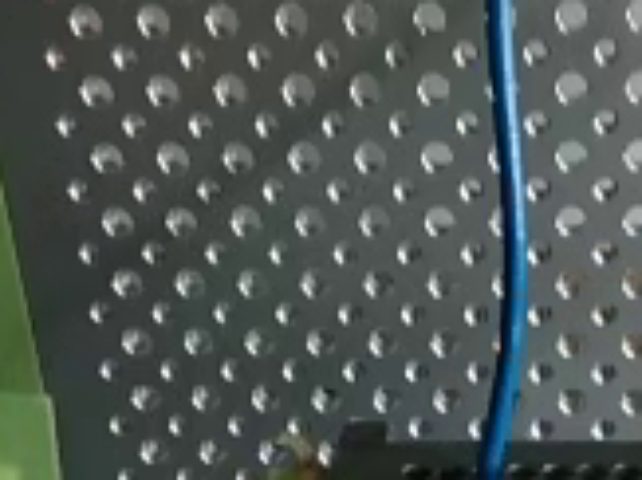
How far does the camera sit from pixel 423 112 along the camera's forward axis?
0.351m

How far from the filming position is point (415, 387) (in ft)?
1.240

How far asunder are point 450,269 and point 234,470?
0.104 meters

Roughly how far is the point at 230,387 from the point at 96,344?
0.045 meters

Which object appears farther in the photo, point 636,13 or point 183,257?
point 183,257

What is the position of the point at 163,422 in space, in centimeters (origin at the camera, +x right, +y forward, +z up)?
(-5.2, 40.1, -6.1)

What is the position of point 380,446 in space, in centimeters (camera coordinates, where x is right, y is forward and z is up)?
(0.6, 13.1, -2.3)

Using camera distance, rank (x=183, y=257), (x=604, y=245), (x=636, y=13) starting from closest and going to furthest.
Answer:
(x=636, y=13) < (x=604, y=245) < (x=183, y=257)

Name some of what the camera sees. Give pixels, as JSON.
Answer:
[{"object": "blue cable", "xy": [506, 206]}]

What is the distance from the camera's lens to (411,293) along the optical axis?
1.209ft

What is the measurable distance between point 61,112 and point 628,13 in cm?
16.9

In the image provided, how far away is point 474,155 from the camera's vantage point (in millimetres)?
351

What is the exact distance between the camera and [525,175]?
1.147 feet

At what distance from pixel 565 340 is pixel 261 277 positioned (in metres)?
0.098

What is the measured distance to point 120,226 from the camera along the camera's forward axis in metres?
0.385

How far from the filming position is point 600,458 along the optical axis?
124mm

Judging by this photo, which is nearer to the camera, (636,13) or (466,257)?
(636,13)

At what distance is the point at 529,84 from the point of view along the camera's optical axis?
0.342 metres
